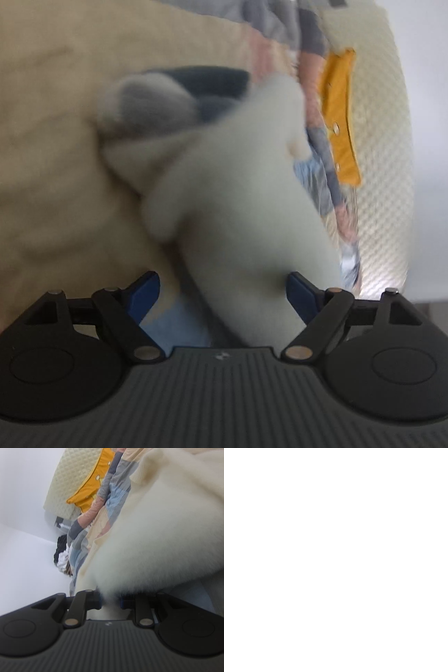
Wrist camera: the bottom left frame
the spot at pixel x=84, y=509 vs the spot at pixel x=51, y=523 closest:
The spot at pixel x=84, y=509
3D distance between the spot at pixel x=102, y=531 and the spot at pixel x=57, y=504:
0.9 metres
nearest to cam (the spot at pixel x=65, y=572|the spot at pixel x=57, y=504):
The spot at pixel x=57, y=504
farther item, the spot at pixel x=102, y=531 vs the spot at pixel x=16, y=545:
The spot at pixel x=16, y=545
